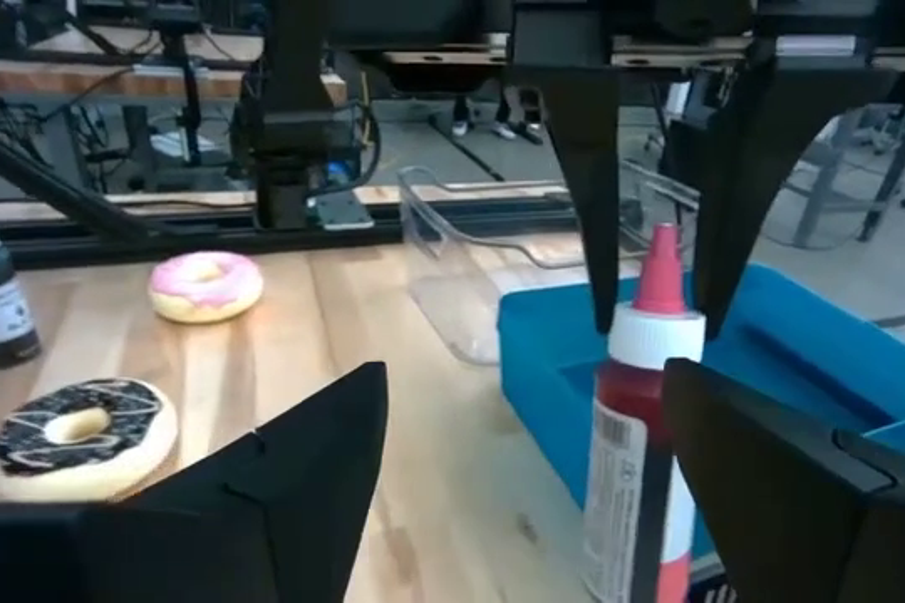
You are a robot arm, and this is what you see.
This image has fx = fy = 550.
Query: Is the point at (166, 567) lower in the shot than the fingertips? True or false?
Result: True.
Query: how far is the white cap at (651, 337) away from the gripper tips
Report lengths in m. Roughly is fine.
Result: The fingertips are 0.05 m from the white cap at (651, 337).
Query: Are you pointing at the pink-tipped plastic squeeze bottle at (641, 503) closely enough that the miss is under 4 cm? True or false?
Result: false
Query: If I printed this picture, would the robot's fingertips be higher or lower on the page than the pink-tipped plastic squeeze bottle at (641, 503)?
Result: In the picture, the robot's fingertips appear higher than the pink-tipped plastic squeeze bottle at (641, 503).
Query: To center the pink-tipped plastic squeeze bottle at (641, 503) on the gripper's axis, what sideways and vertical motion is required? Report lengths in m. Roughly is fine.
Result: To center the pink-tipped plastic squeeze bottle at (641, 503) on the tool axis, the gripper moves 0.03 m to the right and 0.05 m down.
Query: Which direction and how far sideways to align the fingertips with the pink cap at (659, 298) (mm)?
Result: 38 mm to the right.
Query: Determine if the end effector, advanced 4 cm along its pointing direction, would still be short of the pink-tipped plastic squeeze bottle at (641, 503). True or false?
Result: false
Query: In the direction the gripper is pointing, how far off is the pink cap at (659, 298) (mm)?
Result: The pink cap at (659, 298) is 50 mm ahead.
